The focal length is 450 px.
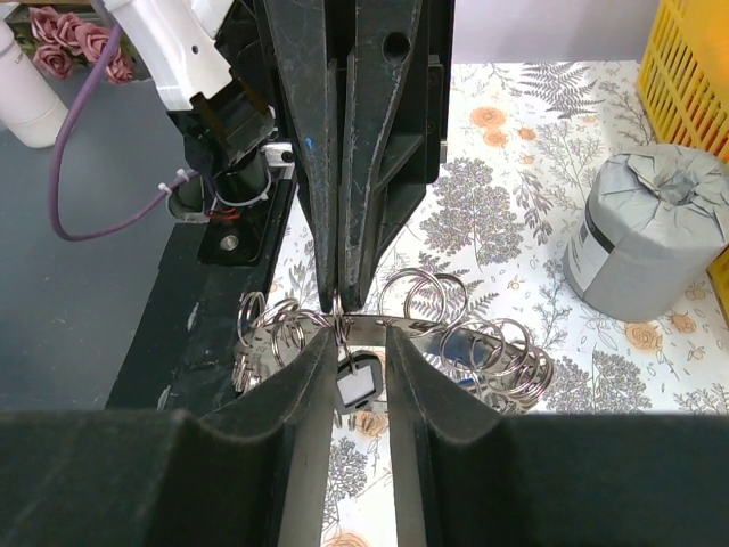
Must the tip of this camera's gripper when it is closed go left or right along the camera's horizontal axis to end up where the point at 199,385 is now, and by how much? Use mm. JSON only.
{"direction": "left", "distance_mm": 149}

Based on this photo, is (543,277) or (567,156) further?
(567,156)

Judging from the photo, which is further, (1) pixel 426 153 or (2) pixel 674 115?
(2) pixel 674 115

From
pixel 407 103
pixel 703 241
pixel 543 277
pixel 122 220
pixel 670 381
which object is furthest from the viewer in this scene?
pixel 122 220

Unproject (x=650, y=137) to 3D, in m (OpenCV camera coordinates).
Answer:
(0.337, -0.166, 0.521)

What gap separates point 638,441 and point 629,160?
14.80 inches

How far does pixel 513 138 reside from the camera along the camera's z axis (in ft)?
1.77

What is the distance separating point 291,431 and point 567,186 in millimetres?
503

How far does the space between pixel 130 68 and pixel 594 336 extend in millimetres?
735

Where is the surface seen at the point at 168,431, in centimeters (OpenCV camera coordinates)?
(-1.5, 1.1, 3.3)

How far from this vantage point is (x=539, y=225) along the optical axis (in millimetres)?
467

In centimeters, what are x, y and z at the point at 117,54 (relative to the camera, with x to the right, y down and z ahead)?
(-37.2, -33.7, 66.5)

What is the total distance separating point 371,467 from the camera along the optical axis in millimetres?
353

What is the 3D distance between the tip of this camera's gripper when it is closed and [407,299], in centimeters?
26.5

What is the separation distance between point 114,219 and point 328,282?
1.637ft

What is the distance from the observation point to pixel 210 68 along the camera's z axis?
38.5cm

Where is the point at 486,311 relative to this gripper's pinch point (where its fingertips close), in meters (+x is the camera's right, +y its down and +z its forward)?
(0.115, 0.012, 0.269)

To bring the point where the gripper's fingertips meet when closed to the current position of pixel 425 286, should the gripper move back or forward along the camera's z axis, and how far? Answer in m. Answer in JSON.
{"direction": "forward", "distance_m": 0.290}

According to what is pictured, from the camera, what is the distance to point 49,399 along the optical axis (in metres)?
0.41

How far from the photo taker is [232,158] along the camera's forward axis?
1.394ft

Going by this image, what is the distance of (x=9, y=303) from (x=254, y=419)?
54.8cm

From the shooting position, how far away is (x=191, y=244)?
0.50 metres

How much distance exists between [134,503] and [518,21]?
75.7 centimetres

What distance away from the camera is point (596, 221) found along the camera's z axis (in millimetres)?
349

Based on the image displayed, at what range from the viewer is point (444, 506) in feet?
0.18

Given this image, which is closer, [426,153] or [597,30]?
[426,153]

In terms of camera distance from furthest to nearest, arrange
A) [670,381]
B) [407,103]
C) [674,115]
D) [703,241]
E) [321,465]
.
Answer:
1. [674,115]
2. [670,381]
3. [703,241]
4. [407,103]
5. [321,465]
